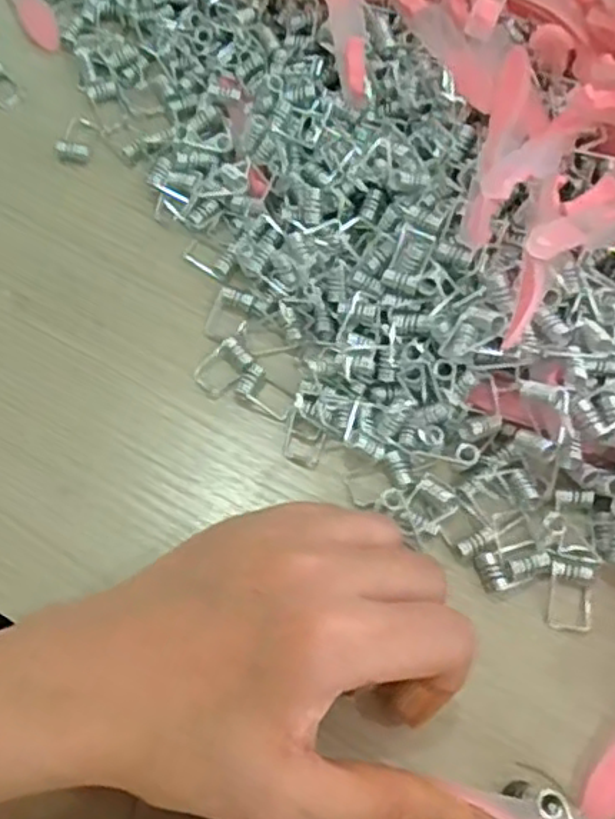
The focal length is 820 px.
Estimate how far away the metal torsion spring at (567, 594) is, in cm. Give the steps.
Edge pixels: (576, 557), (569, 632)
True size ≈ 2.5 cm
Apparent size = sqrt((576 - 569)^2 + (632 - 557)^2) = 75 px
Depth = focal length * true size / apparent size = 820 * 2.5 / 75 = 27.3 cm
